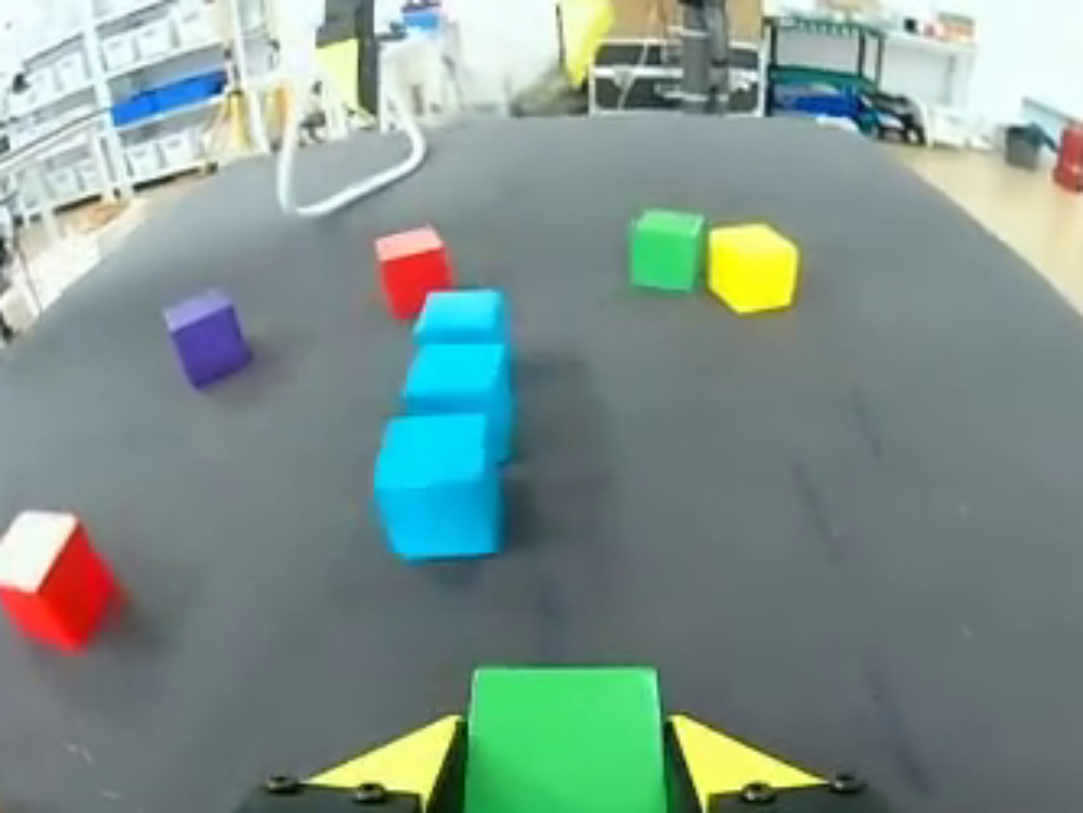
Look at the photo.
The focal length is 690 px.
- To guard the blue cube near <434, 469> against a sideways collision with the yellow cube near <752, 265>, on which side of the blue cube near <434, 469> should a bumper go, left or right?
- right
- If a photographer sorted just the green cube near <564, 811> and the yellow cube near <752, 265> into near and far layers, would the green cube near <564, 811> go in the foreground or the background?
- the foreground
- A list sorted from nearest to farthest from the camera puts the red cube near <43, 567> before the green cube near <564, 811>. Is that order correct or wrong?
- wrong
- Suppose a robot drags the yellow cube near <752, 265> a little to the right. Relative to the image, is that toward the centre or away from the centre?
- away from the centre
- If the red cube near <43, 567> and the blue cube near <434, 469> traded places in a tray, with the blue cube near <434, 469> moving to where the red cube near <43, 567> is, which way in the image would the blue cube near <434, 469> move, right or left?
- left
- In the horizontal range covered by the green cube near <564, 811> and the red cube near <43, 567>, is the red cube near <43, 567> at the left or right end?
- left
